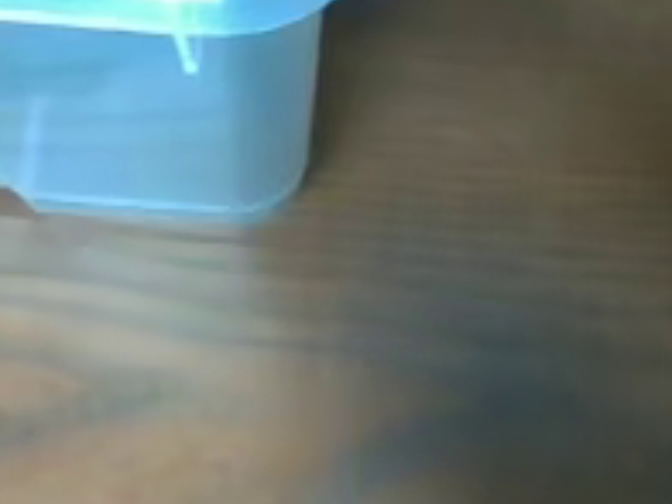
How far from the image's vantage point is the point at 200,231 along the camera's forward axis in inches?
12.20

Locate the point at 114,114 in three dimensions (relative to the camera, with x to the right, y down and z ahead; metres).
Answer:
(-0.045, -0.028, 0.239)

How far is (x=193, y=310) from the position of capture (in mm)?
302

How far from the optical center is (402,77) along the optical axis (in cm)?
32.7

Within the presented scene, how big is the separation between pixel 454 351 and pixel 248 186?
0.069 meters

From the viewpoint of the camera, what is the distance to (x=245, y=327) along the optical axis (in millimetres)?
300

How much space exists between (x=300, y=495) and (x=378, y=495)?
0.79 inches

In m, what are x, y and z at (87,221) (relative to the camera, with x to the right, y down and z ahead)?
(-0.066, -0.008, 0.311)

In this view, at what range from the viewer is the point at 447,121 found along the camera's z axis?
32.2cm

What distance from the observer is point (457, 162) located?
317mm

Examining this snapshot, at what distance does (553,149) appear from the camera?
318mm

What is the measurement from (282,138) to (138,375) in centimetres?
7.6

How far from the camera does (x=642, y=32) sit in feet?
1.090

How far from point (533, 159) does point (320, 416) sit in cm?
9.6

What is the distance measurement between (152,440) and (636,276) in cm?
13.7

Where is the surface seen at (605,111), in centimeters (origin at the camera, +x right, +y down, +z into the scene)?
(7.9, -4.1, 32.2)

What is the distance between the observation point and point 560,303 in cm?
30.1

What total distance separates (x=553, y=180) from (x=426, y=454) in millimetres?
87
